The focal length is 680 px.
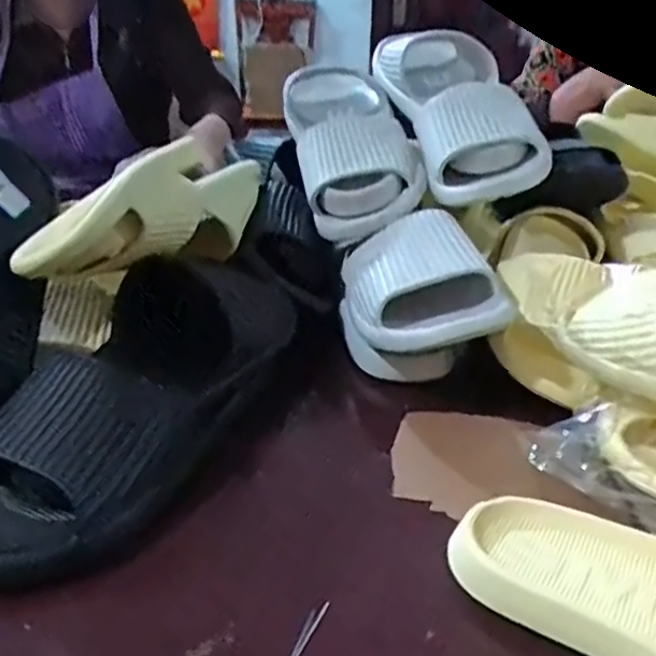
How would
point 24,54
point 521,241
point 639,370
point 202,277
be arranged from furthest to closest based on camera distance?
point 24,54 > point 521,241 > point 202,277 > point 639,370

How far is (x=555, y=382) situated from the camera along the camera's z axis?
20.34 inches

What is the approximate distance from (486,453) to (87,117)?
33.60 inches

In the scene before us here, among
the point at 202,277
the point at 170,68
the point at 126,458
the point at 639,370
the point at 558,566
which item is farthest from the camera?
the point at 170,68

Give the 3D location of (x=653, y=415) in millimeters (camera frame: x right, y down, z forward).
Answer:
(197, 53, 414)

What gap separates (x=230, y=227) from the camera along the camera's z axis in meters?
0.56

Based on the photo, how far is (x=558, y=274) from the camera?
1.739 feet

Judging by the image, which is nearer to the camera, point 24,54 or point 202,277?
point 202,277

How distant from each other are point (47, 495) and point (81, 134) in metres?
0.78

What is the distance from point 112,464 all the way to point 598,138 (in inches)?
24.80

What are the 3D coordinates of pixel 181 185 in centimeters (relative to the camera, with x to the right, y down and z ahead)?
(-10.8, -10.4, 50.1)

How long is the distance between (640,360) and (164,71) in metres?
0.98

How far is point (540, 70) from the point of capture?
105.2 centimetres

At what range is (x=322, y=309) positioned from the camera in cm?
57.4

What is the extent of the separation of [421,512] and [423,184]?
0.30 m

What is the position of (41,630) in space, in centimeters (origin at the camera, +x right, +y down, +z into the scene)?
(-15.2, 16.1, 36.3)

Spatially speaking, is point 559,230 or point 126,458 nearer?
point 126,458

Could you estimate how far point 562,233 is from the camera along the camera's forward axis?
2.141ft

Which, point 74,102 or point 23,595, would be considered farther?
point 74,102

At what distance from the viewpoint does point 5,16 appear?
93.3 centimetres

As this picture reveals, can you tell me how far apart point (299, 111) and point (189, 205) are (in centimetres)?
23.2

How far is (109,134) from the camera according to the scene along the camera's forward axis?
110.4cm

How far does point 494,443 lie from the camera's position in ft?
1.51
